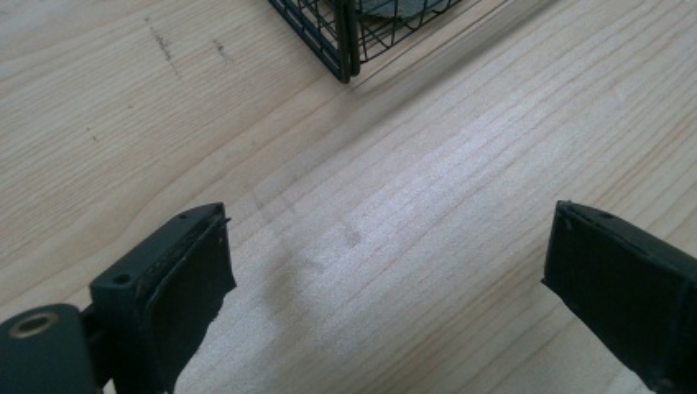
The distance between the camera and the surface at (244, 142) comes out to 14.0 centimeters.
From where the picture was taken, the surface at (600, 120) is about 13.1 centimeters away.
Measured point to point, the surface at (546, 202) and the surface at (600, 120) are 3.9 centimeters apart.
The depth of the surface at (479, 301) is 11.6 centimeters.
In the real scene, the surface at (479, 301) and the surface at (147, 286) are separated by 9.7 centimeters, point to point.
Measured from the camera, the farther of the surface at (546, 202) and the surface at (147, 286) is the surface at (546, 202).
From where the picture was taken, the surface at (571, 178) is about 12.5 centimeters away.
